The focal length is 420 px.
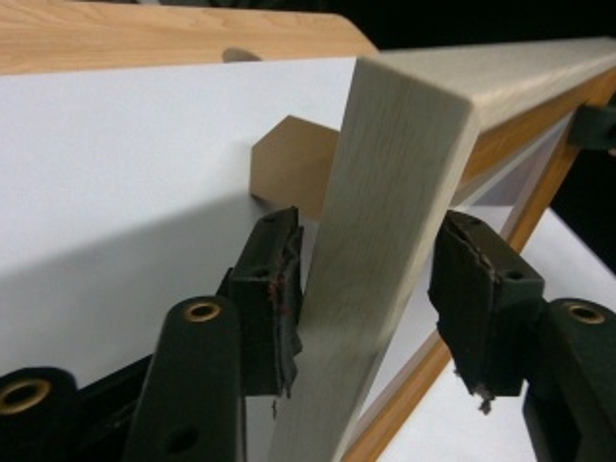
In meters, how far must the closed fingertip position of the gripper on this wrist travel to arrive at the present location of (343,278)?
0.028

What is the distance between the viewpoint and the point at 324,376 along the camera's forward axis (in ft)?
0.323

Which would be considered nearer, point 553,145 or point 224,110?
point 553,145

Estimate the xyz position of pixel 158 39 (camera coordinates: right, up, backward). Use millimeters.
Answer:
(-129, 166, -365)

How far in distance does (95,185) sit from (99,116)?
0.055 metres

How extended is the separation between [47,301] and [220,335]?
0.551ft

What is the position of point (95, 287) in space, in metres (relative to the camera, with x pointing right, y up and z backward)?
(-0.103, -0.028, -0.206)

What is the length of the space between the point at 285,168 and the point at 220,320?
0.680 feet

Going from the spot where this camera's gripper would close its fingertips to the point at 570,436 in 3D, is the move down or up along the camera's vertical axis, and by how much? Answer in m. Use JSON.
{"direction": "down", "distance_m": 0.025}

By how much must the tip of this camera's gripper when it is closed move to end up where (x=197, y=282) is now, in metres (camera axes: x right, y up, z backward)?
(-0.077, -0.022, -0.121)

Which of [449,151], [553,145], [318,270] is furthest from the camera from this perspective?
[553,145]

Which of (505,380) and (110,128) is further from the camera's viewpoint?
(110,128)

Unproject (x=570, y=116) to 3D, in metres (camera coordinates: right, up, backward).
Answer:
(0.141, 0.062, -0.216)

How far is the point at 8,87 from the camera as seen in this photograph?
24.7cm

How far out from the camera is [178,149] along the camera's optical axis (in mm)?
281

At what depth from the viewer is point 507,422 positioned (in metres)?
0.278

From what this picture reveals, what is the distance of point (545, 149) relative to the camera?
20.3cm

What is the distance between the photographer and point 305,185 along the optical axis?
0.258 m

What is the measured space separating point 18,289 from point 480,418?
10.77 inches

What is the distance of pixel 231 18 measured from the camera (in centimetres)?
44.1

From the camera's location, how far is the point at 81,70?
305mm

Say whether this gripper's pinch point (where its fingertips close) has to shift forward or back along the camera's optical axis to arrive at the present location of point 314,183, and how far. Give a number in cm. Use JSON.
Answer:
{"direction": "forward", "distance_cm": 14.2}

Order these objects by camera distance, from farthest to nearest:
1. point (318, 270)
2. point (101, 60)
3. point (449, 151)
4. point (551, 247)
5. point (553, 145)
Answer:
point (551, 247), point (101, 60), point (553, 145), point (318, 270), point (449, 151)

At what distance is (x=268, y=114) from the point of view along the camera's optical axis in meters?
0.348

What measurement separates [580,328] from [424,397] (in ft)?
0.722

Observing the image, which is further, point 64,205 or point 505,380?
point 64,205

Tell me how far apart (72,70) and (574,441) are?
0.349 metres
